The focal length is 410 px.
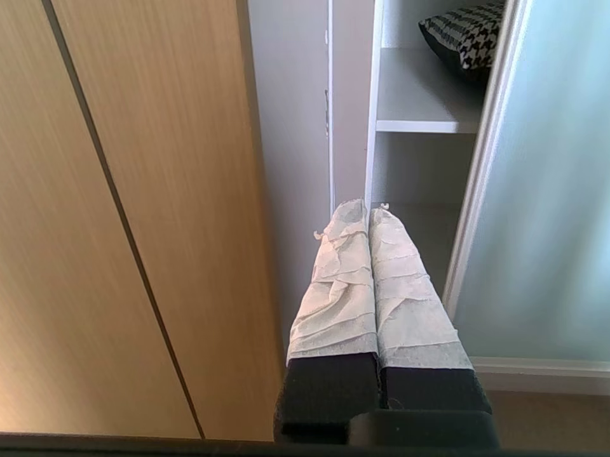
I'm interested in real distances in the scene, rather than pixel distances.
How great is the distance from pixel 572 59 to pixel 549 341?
0.520m

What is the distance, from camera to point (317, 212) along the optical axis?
0.589 metres

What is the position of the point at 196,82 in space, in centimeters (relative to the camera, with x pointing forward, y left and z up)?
(35.1, 8.9, 12.0)

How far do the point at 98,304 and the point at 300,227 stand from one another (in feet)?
0.902

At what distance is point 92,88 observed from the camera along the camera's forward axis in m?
0.356

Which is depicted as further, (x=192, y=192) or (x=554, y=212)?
(x=554, y=212)

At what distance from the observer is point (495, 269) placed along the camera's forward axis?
64.7 centimetres

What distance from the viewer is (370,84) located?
0.483m

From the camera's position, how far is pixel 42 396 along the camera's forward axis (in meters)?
0.648

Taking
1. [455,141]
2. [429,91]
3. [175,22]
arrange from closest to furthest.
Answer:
[175,22], [429,91], [455,141]

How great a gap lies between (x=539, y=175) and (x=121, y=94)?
1.650ft

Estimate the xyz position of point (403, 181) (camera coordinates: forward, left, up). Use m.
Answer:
(1.174, -0.279, 0.132)

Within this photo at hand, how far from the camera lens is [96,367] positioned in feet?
1.951

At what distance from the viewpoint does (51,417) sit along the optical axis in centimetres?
69.0

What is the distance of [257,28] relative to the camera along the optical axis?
44.8 centimetres

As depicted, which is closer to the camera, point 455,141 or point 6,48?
point 6,48

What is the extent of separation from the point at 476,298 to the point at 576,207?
213 millimetres

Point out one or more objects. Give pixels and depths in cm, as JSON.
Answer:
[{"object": "black-and-white houndstooth cushion", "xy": [469, 39], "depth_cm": 58.9}, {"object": "shelf", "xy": [418, 95], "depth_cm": 70.7}]
